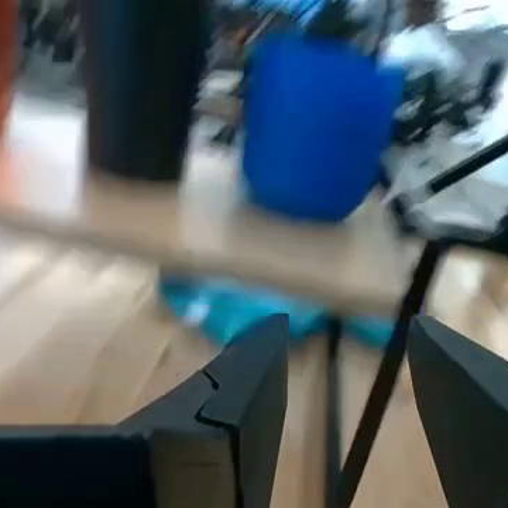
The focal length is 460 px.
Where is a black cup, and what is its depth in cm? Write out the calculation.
Location: (147, 35)
Endpoints: (86, 90), (196, 90)
Apparent size = 196 − 86 = 110 px
Actual size ≈ 5.6 cm
Distance from the camera = focal length × actual size ÷ apparent size = 460 × 5.6 ÷ 110 = 23.4 cm
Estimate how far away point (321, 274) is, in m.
0.204
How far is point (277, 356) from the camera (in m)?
0.083
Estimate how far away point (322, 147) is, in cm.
23.8
